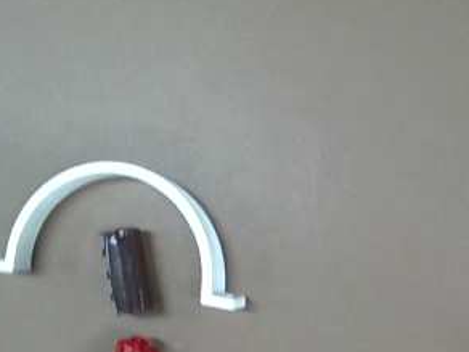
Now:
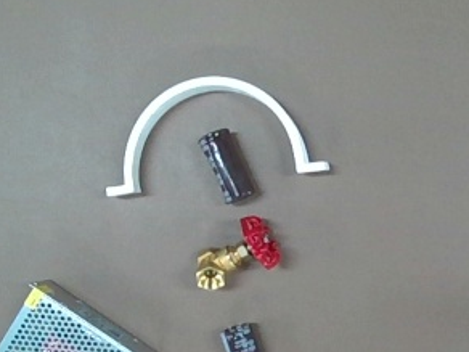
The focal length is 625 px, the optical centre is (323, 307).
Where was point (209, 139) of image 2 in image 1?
[110, 236]
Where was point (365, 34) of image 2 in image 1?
[329, 158]
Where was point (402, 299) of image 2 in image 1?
out of view
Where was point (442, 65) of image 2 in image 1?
[412, 218]
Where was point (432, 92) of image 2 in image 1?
[392, 247]
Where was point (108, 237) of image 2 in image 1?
out of view
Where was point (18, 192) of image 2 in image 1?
out of view
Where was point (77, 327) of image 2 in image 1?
out of view
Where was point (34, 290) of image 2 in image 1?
out of view
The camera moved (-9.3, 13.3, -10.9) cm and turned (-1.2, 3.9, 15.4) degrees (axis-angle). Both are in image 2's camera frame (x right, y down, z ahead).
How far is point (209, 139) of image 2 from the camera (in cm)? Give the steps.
Same point in image 1: (110, 236)
Lens distortion: small
With the camera's turn undone = (110, 236) rotated by (1.2, -3.9, -15.4) degrees = (48, 287)
Parallax in x = 48 - 209 = -161 px
Pixels from centre = 48 - 323 = -275 px
Depth = (focal length * move right - pixels from centre * move ahead) / parallax = (625 * (-9.3) - (-275) * (-10.9)) / (-161) = (-5812.5 - 2997.5) / (-161) = -8810 / (-161) = 54.7 cm
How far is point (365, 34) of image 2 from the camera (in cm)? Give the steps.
Same point in image 1: (329, 158)
Lens distortion: small
With the camera's turn undone = (329, 158) rotated by (1.2, -3.9, -15.4) degrees = (245, 153)
Parallax in x = 245 - 365 = -120 px
Pixels from centre = 245 - 323 = -78 px
Depth = (focal length * move right - pixels from centre * move ahead) / parallax = (625 * (-9.3) - (-78) * (-10.9)) / (-120) = (-5812.5 - 850.2) / (-120) = -6662.7 / (-120) = 55.5 cm
